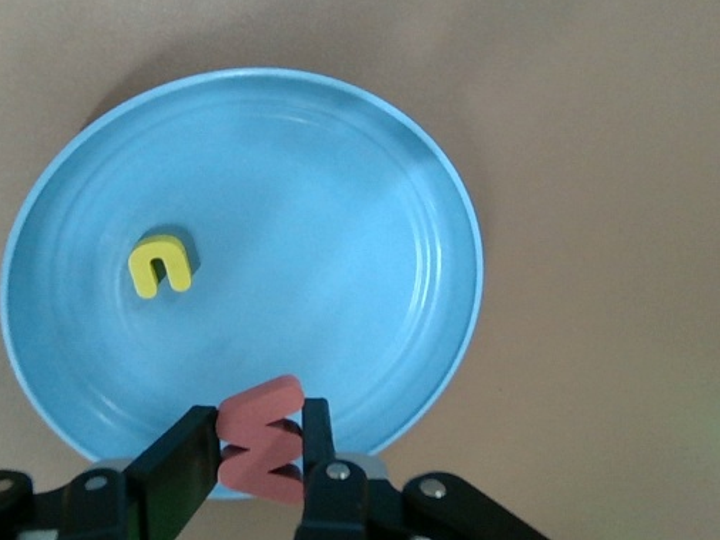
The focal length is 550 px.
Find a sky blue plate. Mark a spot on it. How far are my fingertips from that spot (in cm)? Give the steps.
Where the fingertips would meet: pixel (254, 425), depth ≈ 16.4 cm
Sky blue plate: pixel (323, 218), depth ≈ 24.0 cm
Ahead = object depth - fingertip depth = 24.0 - 16.4 = 7.6 cm
Right of the fingertips ≈ 2.5 cm
Down from the fingertips ≈ -6.2 cm
Straight-line distance = sqrt(ahead^2 + right^2 + down^2) = sqrt(7.6^2 + 2.5^2 + (-6.2)^2) = 10.1 cm
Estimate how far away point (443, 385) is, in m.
0.256
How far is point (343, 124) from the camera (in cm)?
22.1
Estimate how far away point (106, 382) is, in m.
0.246
